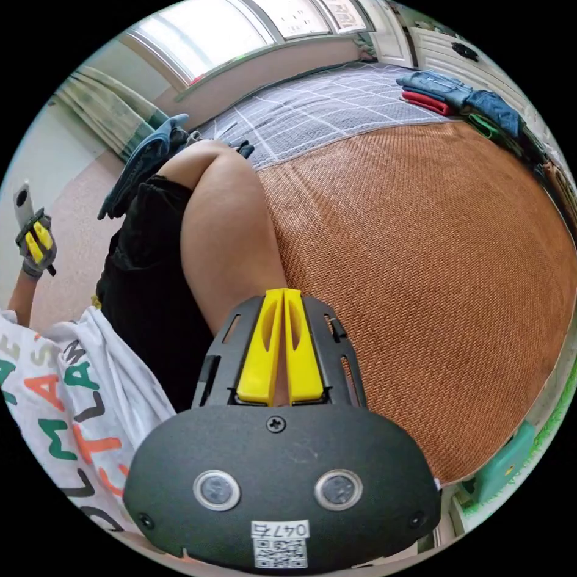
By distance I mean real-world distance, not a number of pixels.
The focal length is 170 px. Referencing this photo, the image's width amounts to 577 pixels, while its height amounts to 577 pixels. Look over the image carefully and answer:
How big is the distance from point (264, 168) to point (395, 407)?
1.690ft

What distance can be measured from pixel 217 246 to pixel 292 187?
222 mm

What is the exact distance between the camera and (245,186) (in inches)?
7.56

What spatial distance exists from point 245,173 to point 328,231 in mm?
145

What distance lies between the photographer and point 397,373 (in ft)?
0.519

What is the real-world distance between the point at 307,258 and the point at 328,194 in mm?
135

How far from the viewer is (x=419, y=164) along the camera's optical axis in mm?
235

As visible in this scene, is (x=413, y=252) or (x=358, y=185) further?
(x=358, y=185)

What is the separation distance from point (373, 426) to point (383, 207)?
289mm

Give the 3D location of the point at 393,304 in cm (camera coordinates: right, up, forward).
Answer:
(13.0, -2.0, 18.8)

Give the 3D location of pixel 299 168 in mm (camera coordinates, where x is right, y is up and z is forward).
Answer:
(24, 262, 324)

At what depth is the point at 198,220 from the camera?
6.82 inches

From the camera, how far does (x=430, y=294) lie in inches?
6.85

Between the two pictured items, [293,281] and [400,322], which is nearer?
[400,322]

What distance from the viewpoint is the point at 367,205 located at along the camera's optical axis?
24.4 cm

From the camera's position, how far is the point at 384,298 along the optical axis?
0.636 feet

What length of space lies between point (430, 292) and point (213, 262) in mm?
265

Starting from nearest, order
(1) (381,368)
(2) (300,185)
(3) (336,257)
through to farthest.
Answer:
1. (1) (381,368)
2. (3) (336,257)
3. (2) (300,185)

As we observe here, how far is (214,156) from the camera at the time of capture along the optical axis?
0.193 metres

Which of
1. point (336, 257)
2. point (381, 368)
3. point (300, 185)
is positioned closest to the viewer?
point (381, 368)

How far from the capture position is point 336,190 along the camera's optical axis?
274 millimetres

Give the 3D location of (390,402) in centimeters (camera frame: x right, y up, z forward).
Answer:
(11.6, -12.9, 14.8)

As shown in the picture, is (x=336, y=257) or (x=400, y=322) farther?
(x=336, y=257)
